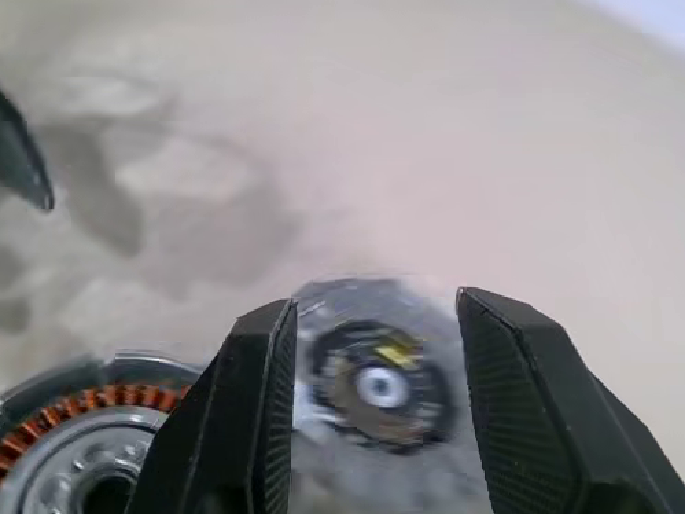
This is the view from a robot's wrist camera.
Operator: Where along the depth axis is point column 161, row 400, counting from the camera?
Robot: 16.4 centimeters
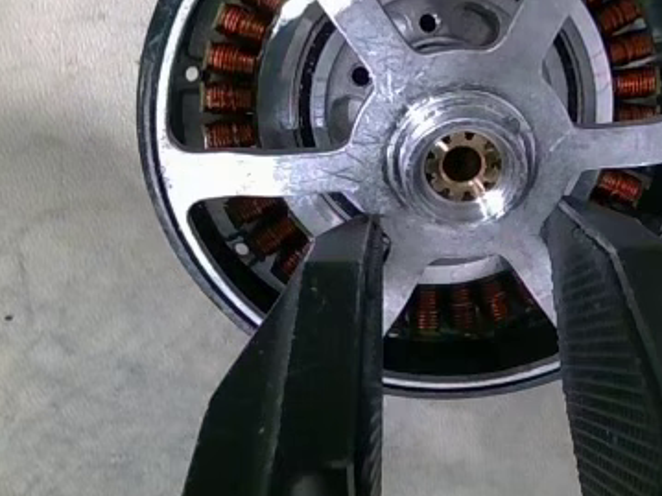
Operator: Where along the depth axis is point column 150, row 301, counting from the camera?
Robot: 14.4 centimeters
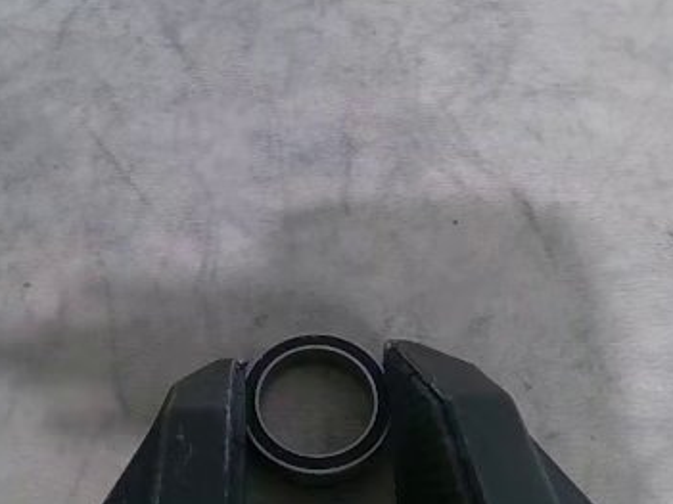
Operator: Where along the depth axis is point column 468, row 491, counting from the camera?
Robot: 6.8 centimeters
